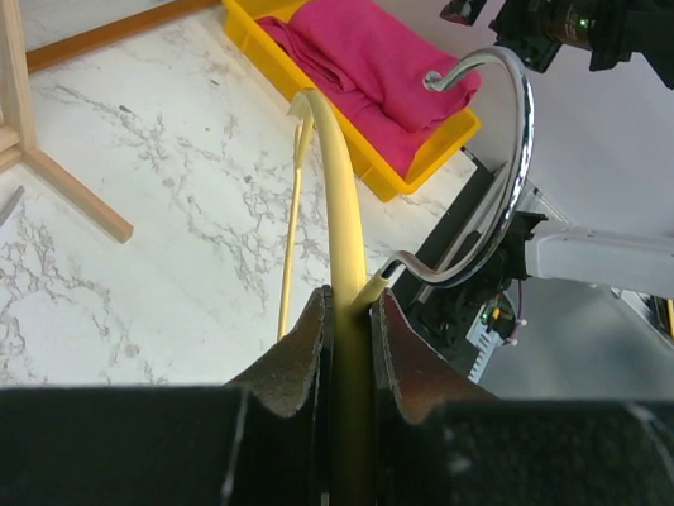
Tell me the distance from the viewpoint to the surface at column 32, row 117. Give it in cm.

Depth: 46.4 centimetres.

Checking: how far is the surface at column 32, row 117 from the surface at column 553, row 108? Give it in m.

About 0.721 metres apart.

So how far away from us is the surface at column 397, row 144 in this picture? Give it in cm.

Looks like 69.6 centimetres.

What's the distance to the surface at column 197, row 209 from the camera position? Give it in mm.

Roughly 578 millimetres from the viewpoint.

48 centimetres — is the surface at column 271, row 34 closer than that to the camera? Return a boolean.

false

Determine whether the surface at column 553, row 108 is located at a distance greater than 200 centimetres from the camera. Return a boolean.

false

